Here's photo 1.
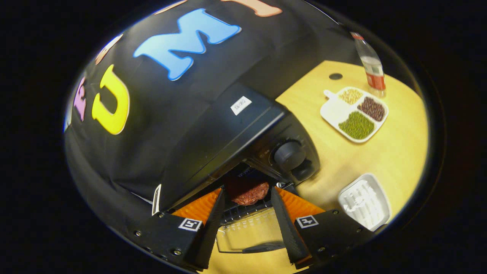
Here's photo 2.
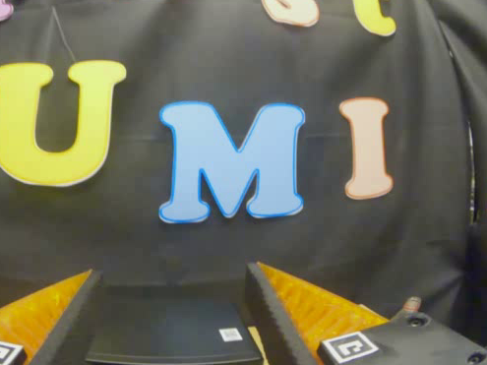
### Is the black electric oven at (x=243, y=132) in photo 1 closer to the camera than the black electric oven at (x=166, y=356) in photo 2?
yes

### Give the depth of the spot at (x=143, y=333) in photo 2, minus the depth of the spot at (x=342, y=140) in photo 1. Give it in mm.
253

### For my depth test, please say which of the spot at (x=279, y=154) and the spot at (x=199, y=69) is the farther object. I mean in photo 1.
spot at (x=199, y=69)

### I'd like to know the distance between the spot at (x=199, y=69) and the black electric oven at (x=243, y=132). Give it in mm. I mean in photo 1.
349

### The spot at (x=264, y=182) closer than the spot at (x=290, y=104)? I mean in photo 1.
yes

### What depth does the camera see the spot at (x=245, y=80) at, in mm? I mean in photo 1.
372

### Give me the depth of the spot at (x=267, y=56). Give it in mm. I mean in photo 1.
325

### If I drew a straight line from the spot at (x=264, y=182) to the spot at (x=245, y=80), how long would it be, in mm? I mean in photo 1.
359

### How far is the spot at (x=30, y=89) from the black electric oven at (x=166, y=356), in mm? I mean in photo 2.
689

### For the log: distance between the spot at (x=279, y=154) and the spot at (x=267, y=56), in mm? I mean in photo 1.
403

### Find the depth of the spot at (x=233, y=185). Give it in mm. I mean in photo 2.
732

